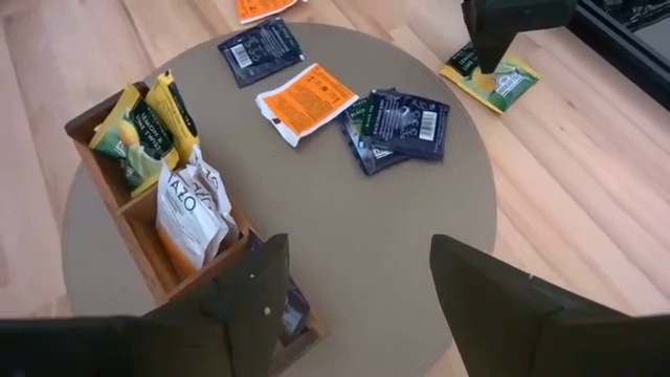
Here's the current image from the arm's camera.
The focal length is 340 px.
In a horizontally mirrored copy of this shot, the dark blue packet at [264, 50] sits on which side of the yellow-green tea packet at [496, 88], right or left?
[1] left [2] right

[2]

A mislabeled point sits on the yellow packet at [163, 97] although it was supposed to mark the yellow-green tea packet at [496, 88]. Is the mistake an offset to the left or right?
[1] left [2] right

[1]

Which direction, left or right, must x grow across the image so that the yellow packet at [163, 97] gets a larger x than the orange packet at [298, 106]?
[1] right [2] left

[2]

